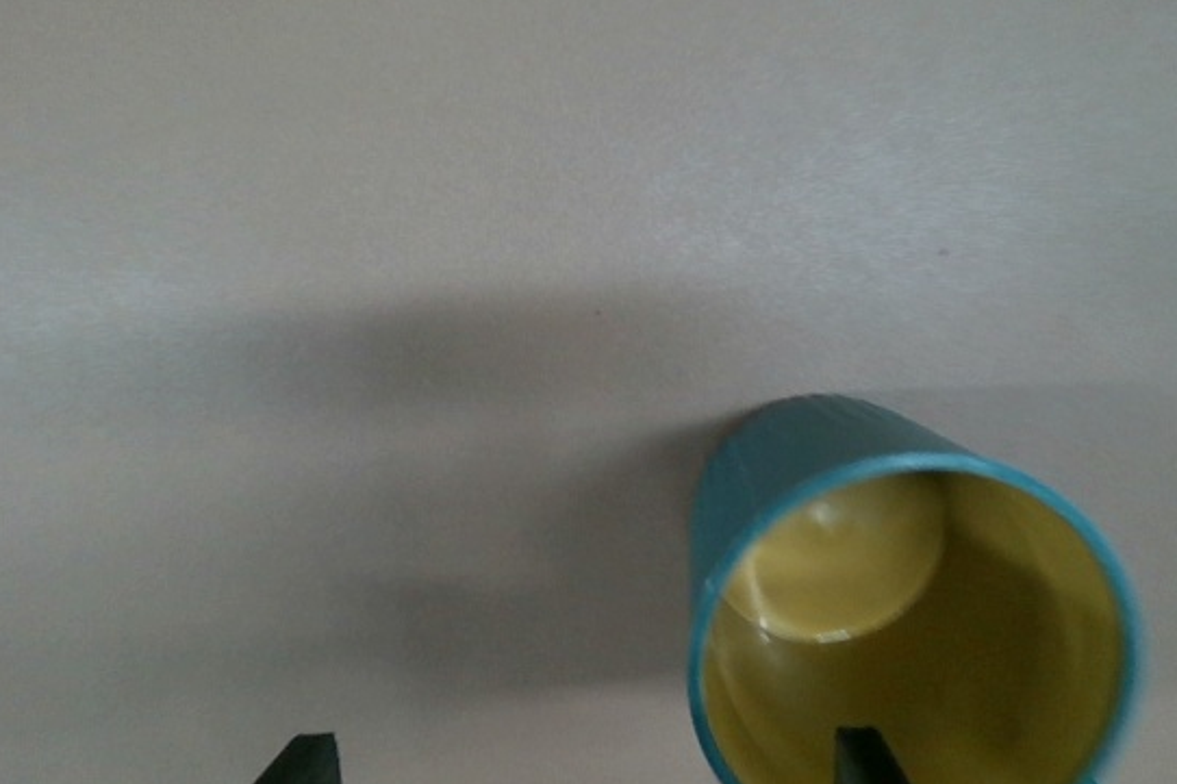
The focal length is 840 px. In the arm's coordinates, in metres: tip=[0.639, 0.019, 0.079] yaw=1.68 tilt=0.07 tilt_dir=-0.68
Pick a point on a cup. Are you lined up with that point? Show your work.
Cup: pixel (895, 583)
Spot straight below the gripper: (616, 606)
Gap right in the picture ≈ 0.077 m
Gap up in the picture ≈ 0.010 m
Picture right, in the arm's axes = (cos(yaw), sin(yaw)) = (cos(1.68), sin(1.68)) = (-0.109, 0.994)
Picture up, in the arm's axes = (-sin(yaw), cos(yaw)) = (-0.994, -0.109)
Move = gap right * picture right + gap up * picture up = 0.077 * (-0.109, 0.994) + 0.010 * (-0.994, -0.109) = (-0.018, 0.075) m
Target = tip + move = (0.639, 0.019) + (-0.018, 0.075) = (0.621, 0.094) m
Distance to move = sqrt((-0.018)^2 + 0.075^2) = 0.077 m
Lined up (within 0.02 m)? 0.077 >= 0.02, so no
